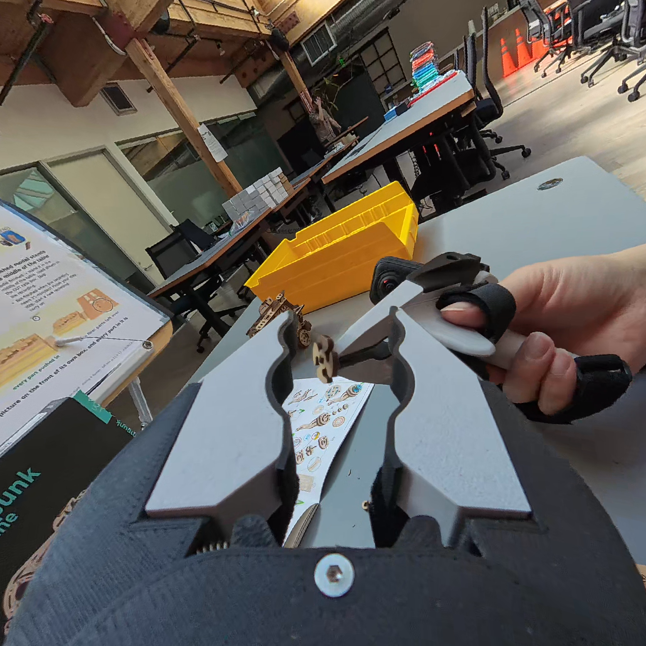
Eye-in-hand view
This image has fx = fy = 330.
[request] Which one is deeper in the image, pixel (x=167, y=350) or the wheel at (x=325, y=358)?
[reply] Pixel (x=167, y=350).
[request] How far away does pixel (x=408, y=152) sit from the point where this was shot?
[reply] 222.4 centimeters.
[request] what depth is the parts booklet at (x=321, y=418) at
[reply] 36.3 centimeters.
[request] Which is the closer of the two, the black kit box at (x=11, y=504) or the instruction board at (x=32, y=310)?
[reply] The black kit box.
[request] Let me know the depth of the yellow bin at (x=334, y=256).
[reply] 53.9 centimeters.
